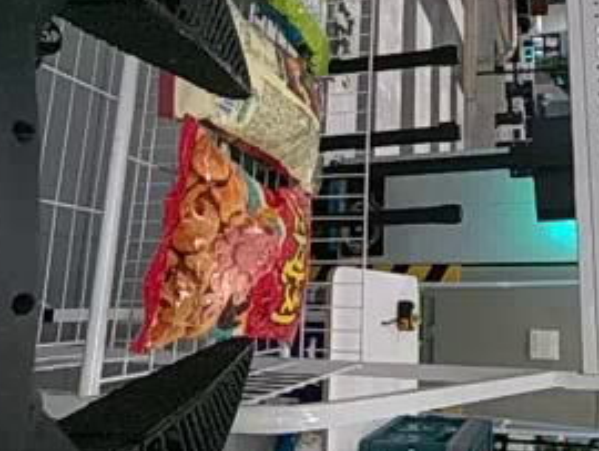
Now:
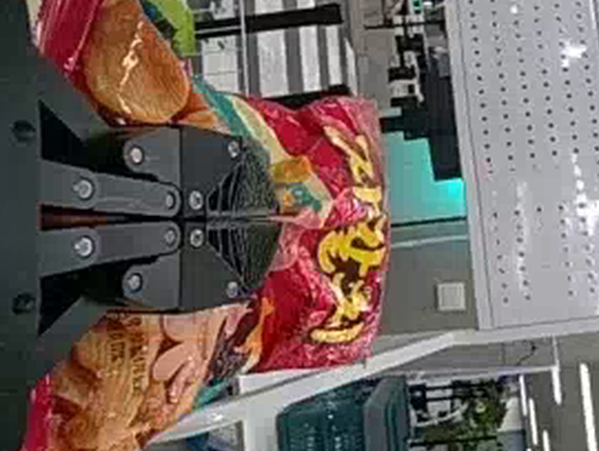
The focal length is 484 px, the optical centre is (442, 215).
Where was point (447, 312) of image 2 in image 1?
[538, 360]
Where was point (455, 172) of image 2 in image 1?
[562, 211]
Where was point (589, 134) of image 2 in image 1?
out of view
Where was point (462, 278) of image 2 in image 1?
[558, 326]
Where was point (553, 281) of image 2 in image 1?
out of view
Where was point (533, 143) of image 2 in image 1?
out of view
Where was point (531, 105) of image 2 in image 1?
out of view
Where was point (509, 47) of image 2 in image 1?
out of view
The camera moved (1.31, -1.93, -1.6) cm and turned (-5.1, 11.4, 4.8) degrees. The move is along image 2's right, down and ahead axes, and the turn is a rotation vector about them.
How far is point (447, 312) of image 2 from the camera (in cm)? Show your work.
Match in image 1: (538, 360)
Lens distortion: small
Without the rotation = (538, 360) rotated by (5.1, -11.4, -4.8) degrees = (449, 307)
Parallax in y = 307 − 312 = -5 px, too small to triangulate
Depth ≈ 216.4 cm
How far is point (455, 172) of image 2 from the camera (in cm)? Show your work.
Match in image 1: (562, 211)
Lens distortion: small
Without the rotation = (562, 211) rotated by (5.1, -11.4, -4.8) degrees = (461, 163)
Parallax in y = 163 − 172 = -9 px, too small to triangulate
Depth ≈ 159.6 cm
